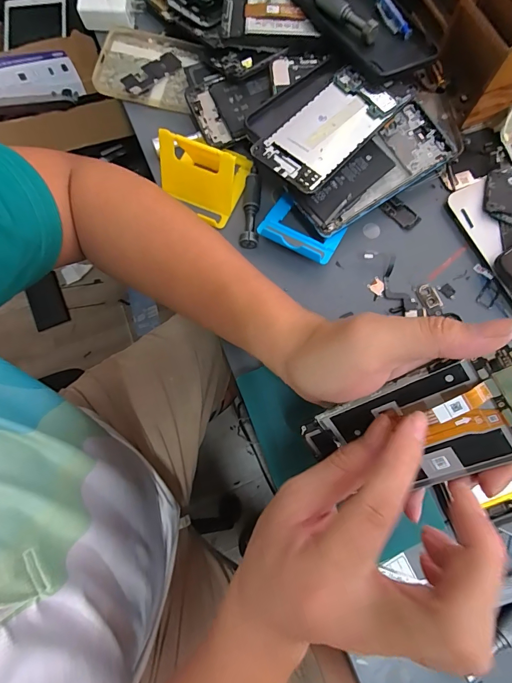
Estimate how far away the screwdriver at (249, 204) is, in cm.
34.7
